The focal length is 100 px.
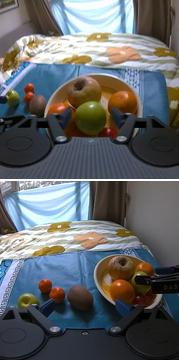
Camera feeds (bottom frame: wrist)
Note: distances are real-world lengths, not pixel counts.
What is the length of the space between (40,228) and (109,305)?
1221 mm

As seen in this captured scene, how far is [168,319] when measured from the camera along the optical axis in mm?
61

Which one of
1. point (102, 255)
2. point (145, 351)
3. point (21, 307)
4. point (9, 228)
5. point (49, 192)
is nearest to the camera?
point (145, 351)

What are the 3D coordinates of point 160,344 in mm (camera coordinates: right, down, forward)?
(43, 42, 38)

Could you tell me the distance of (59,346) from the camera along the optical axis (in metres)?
0.044

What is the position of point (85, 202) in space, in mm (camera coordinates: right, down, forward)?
(-52, -1046, 1319)

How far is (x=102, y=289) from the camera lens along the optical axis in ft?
0.808

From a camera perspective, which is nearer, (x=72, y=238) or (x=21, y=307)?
(x=21, y=307)

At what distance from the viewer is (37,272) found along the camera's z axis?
1.016 feet

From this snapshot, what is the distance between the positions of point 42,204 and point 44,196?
5.46 inches

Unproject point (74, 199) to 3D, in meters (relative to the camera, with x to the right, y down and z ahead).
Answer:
(-0.206, -1.058, 1.259)

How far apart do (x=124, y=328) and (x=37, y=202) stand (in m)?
1.695

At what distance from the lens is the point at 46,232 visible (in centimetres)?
101.6

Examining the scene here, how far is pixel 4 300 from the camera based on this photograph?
22.1cm

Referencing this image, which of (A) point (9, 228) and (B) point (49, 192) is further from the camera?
(A) point (9, 228)

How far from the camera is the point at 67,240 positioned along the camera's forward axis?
825 millimetres

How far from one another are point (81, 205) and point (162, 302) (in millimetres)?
1589

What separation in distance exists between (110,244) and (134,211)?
0.731m

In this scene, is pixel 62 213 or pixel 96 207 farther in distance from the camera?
pixel 62 213

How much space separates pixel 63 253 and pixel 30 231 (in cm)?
97.0

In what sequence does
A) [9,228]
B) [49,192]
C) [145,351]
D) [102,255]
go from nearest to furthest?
[145,351], [102,255], [49,192], [9,228]

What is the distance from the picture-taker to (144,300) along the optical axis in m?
0.212

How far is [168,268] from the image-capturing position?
0.185m
